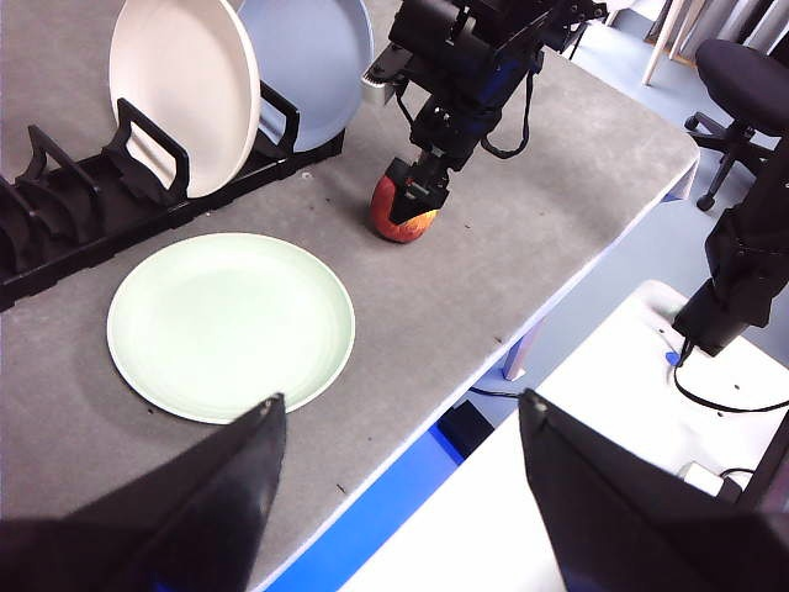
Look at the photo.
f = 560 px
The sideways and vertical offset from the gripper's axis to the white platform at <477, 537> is 5.8 cm to the right and 25.8 cm down.
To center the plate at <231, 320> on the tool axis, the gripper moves 15.3 cm to the left and 12.2 cm down.
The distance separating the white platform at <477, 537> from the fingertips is 35.1 cm.
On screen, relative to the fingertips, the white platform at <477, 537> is lower.
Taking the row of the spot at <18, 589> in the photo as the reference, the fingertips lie above it.
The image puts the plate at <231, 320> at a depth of 49.7 cm.
